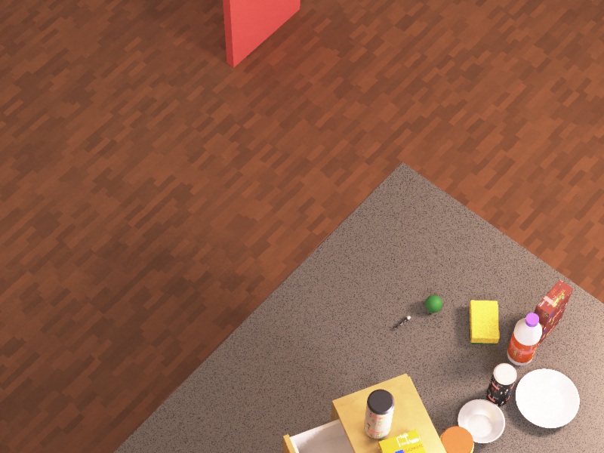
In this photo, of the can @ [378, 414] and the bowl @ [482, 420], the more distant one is the bowl.
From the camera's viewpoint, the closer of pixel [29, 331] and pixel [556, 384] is pixel [556, 384].
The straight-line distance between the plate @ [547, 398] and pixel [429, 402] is 0.9 feet.
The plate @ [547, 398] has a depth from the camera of 10.0 feet.
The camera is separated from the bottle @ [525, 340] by 9.8 feet.
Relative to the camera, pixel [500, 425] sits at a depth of 9.8 feet.
